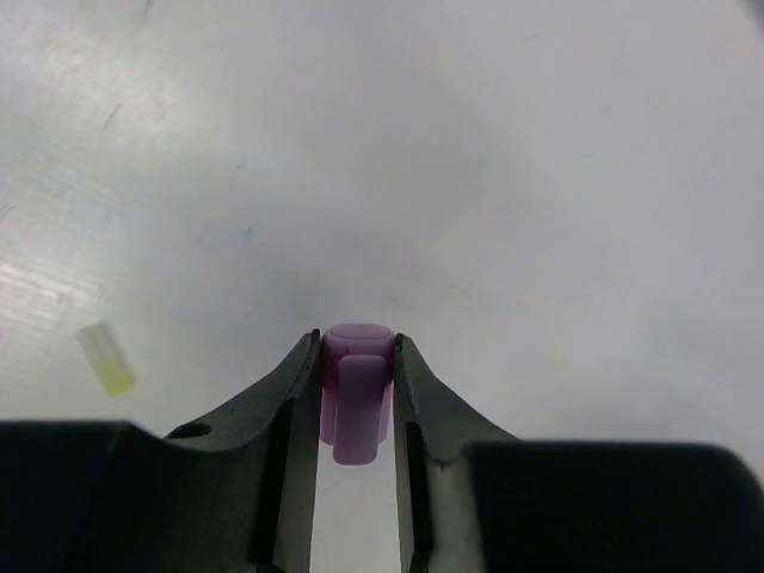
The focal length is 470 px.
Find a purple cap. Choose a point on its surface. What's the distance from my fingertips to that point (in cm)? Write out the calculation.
Where the fingertips would meet: at (361, 345), depth ~ 14.9 cm
Purple cap: at (356, 396), depth ~ 14.2 cm
Forward = object depth - fingertip depth = 14.2 - 14.9 = -0.7 cm
Right of the fingertips ~ -0.1 cm
Down from the fingertips ~ 1.5 cm
Total distance = sqrt(forward**2 + right**2 + down**2) = sqrt((-0.7)**2 + (-0.1)**2 + 1.5**2) = 1.7 cm
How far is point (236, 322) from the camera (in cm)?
27.7
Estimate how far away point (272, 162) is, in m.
0.262
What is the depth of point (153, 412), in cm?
27.1
